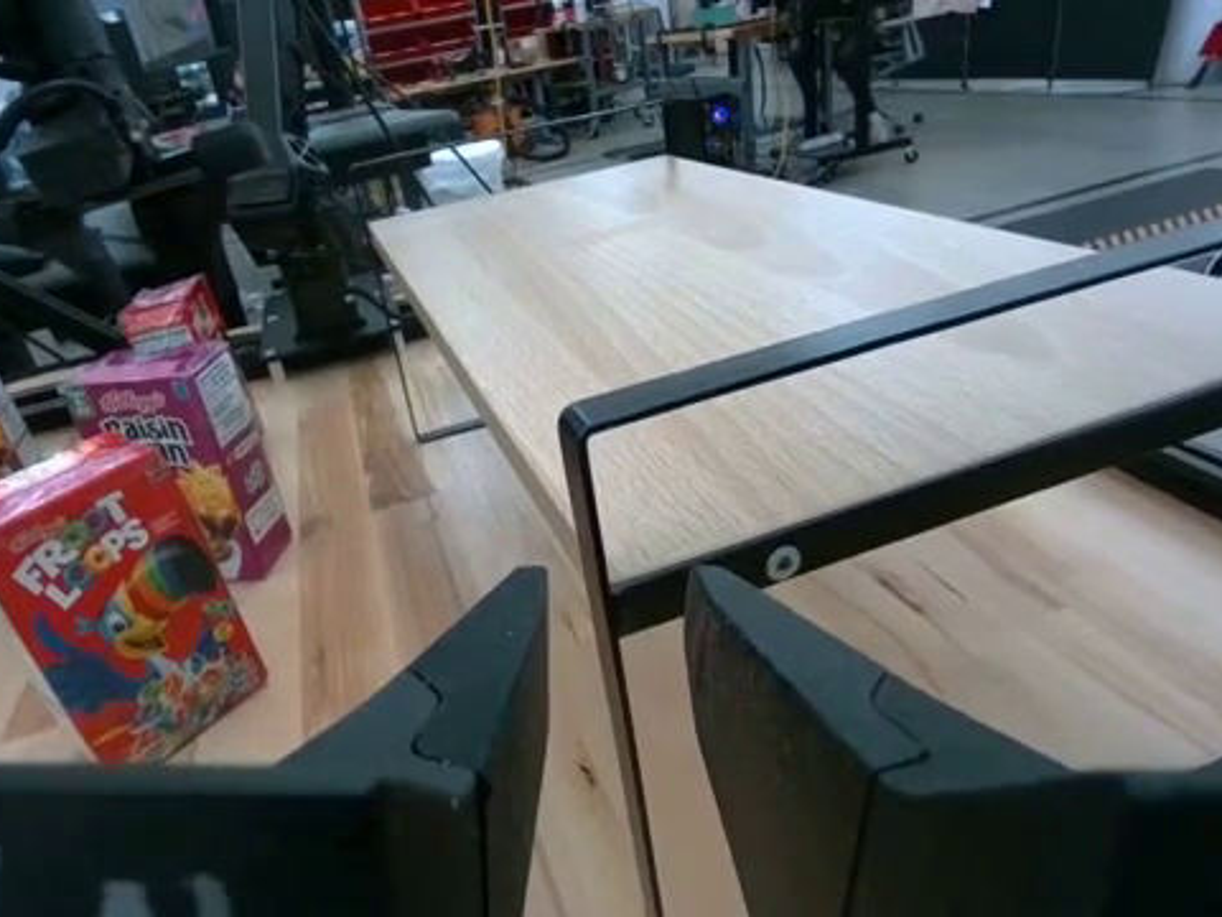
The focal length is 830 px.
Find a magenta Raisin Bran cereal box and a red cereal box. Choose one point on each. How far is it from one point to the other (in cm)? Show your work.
Magenta Raisin Bran cereal box: pixel (166, 398), depth ≈ 39.8 cm
Red cereal box: pixel (171, 314), depth ≈ 46.0 cm
Offset across the image ≈ 5.8 cm
Depth offset = 46.0 - 39.8 = 6.2 cm
Total distance = √(offset across the image² + depth offset²) = √(5.8² + 6.2²) = 8.5 cm
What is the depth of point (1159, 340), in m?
0.20
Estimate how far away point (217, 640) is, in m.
0.35
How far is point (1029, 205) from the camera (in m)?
3.40
